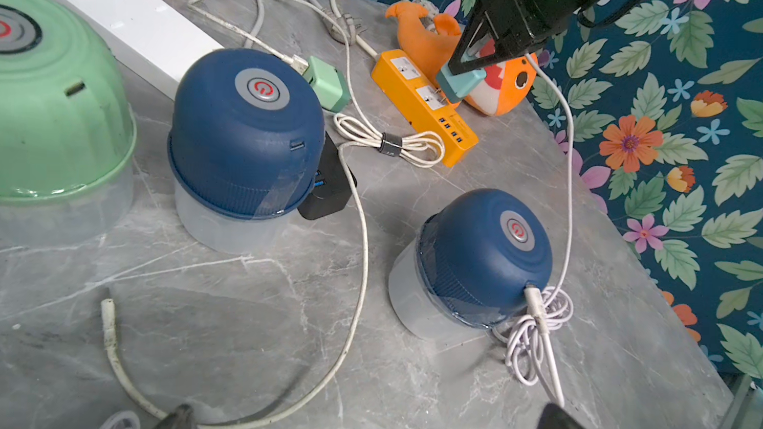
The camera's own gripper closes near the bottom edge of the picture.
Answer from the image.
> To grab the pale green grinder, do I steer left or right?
left
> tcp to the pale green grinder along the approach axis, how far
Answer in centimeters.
8.0 cm
